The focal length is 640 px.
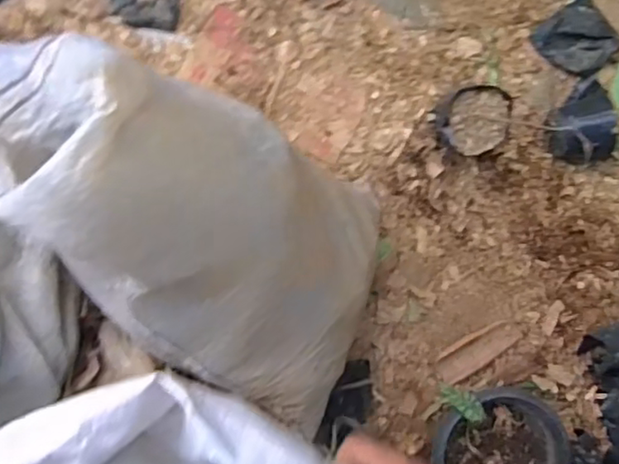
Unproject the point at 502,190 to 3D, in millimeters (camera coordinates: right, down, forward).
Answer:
(385, -81, 1250)

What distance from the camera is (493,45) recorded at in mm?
1275

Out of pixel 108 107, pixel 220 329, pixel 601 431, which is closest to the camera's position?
pixel 108 107

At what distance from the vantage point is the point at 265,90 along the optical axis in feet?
4.08

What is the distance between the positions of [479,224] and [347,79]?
380 millimetres

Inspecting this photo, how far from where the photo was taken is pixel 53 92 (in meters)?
0.80

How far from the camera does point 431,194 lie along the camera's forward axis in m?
1.21

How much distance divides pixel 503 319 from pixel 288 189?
23.02 inches

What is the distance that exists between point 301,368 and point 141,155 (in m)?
0.43

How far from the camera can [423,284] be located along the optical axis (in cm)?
123.6

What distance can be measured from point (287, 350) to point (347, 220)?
0.23m

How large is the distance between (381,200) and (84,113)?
68.8 centimetres

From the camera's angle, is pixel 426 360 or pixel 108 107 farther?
pixel 426 360

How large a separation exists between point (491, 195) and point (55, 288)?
31.51 inches

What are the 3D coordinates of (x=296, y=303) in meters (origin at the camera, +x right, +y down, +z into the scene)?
(-0.016, 0.102, 0.893)

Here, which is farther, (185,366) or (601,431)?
(601,431)

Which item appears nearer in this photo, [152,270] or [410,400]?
[152,270]

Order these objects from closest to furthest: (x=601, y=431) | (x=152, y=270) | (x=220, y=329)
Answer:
(x=152, y=270) → (x=220, y=329) → (x=601, y=431)

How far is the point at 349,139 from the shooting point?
1233mm

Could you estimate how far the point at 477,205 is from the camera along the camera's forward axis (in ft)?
4.08

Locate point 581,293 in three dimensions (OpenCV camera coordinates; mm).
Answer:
(527, 119, 1190)

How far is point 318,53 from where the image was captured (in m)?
1.26

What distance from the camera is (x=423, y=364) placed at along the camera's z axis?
1.20 m
